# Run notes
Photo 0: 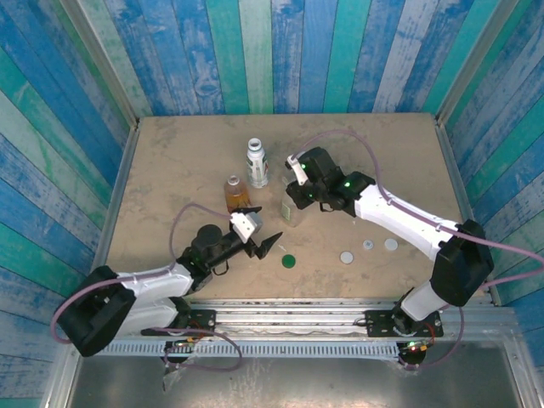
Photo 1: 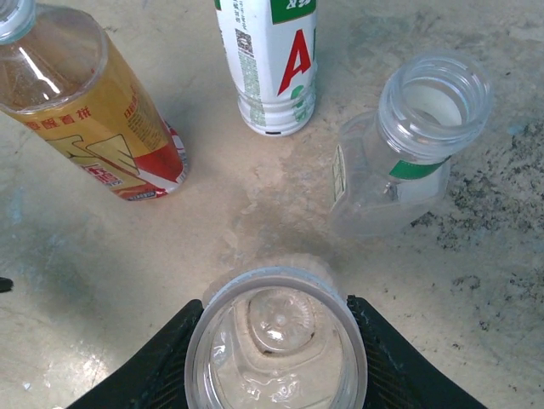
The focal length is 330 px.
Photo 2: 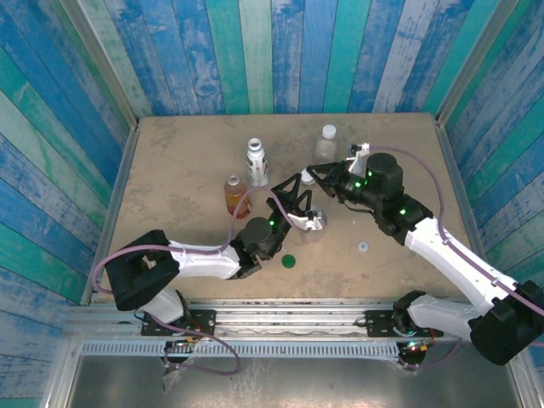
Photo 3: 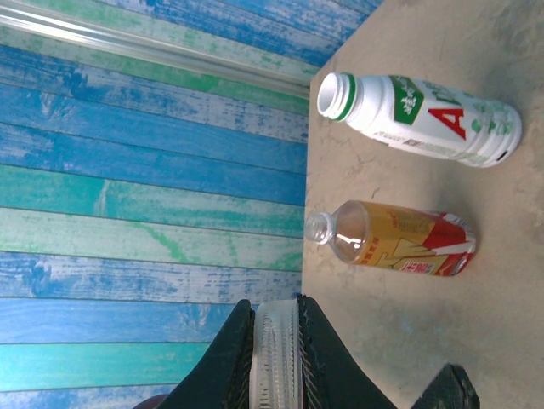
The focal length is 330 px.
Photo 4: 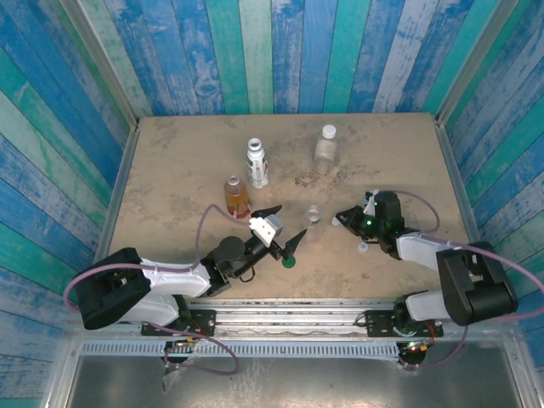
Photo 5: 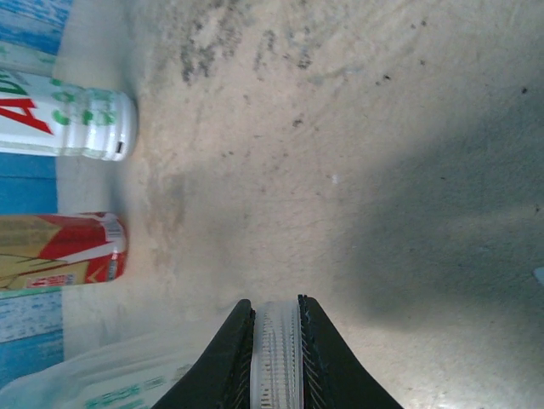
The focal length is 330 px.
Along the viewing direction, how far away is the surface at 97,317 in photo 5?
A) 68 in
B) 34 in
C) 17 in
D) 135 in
C)
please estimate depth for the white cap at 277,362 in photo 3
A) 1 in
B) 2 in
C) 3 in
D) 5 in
C)
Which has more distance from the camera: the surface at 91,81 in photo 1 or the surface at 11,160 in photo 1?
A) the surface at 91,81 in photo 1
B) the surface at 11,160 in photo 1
B)
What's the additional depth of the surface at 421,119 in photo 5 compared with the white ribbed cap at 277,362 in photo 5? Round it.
1 in
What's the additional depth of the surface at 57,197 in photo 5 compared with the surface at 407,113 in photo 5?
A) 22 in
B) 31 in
A)
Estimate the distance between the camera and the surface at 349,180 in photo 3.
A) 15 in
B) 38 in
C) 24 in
C)
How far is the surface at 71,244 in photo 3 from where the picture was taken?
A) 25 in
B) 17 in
A)
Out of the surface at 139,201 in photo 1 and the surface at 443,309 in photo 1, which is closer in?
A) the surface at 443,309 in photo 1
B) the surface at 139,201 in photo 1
A)
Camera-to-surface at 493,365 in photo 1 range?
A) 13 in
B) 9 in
B)
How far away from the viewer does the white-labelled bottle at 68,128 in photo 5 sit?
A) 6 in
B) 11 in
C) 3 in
B)
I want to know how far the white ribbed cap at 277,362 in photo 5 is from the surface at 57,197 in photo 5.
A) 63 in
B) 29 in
B)
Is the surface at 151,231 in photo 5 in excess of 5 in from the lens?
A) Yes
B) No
A)
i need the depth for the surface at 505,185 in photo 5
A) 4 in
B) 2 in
A)
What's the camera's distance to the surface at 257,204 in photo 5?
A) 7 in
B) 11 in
A)
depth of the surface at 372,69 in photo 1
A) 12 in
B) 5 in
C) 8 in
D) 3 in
A)
